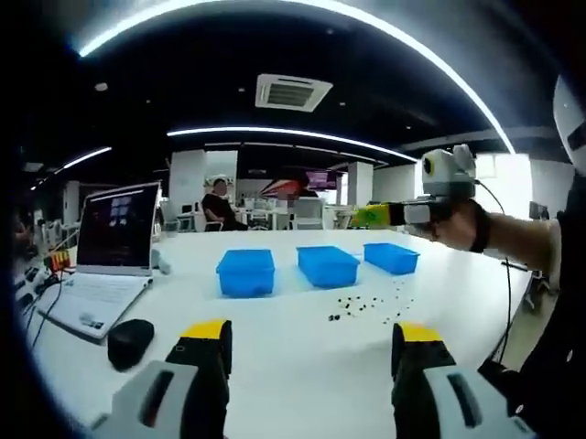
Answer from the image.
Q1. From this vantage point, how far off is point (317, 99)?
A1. Roughly 220 centimeters

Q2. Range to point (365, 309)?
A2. Roughly 32 centimeters

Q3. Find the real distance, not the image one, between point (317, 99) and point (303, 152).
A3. Roughly 297 centimeters

